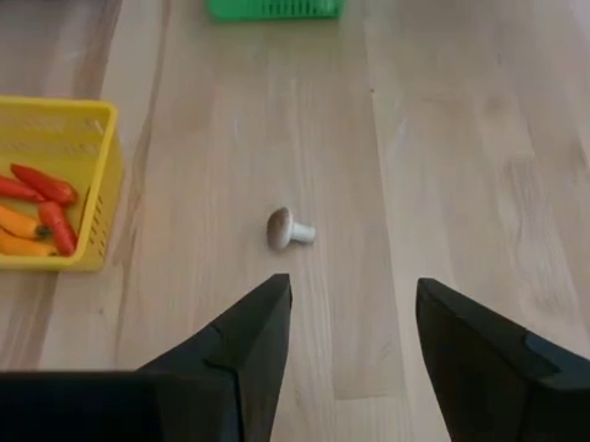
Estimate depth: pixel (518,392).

6.0 cm

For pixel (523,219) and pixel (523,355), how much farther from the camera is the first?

24.9 cm

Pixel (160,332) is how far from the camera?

27.1 cm

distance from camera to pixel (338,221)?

30.6 cm

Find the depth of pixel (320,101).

35.3 cm

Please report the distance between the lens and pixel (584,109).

35.9 cm

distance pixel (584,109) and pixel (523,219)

14.6 cm

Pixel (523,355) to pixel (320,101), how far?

31.8 cm

